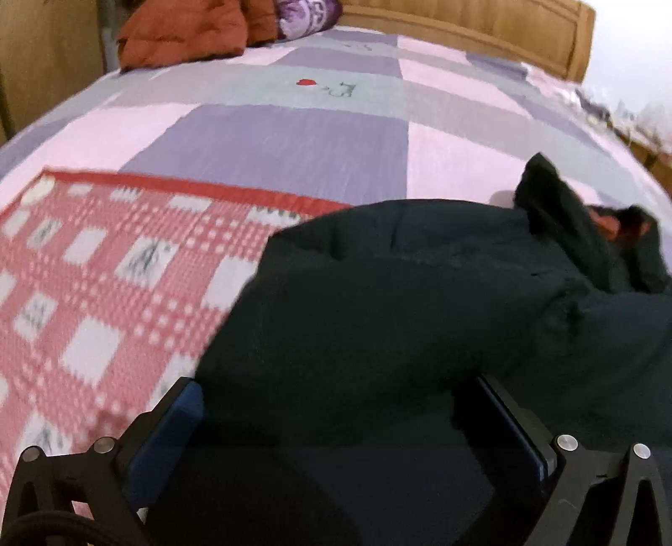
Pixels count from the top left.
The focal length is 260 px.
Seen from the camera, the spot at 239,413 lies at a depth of 9.3 cm.
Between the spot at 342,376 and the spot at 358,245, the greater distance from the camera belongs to the spot at 358,245.
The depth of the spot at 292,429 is 9.0 cm.
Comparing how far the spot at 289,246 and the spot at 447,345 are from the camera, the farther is the spot at 289,246.
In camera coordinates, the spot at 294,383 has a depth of 9.7 cm.
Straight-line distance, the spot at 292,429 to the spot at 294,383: 1.8 cm.
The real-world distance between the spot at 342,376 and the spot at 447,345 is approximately 4.4 cm.
